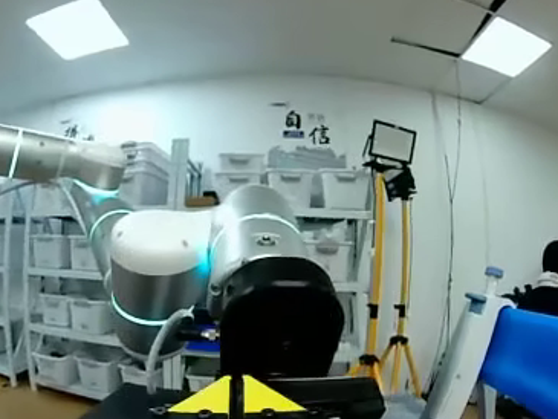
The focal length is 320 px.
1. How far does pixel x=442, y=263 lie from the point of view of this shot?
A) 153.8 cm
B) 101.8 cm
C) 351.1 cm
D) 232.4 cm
D
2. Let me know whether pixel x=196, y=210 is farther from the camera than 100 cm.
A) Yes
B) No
A
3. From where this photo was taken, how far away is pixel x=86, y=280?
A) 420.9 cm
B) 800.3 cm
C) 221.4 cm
C
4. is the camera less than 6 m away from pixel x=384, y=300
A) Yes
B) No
A
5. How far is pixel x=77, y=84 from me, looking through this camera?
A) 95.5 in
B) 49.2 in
A
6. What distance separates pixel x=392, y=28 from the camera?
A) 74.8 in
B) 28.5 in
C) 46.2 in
A
